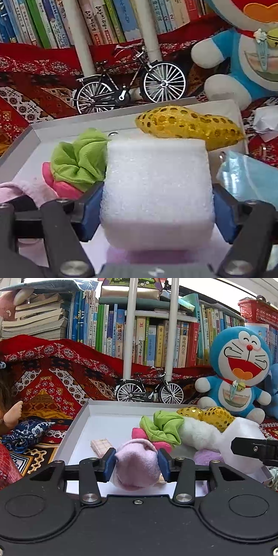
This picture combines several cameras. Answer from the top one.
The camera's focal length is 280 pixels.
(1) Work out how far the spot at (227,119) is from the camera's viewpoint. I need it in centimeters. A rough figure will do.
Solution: It's 24 cm away.
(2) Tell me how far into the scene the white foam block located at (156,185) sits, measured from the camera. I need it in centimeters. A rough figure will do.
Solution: Roughly 13 cm.
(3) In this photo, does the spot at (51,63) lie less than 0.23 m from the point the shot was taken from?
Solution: no
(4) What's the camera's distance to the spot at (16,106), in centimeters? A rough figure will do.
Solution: Estimated at 47 cm.
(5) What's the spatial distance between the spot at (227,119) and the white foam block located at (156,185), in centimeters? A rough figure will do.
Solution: It's about 14 cm.
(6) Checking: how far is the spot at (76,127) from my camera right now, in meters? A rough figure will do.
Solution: Maybe 0.39 m.
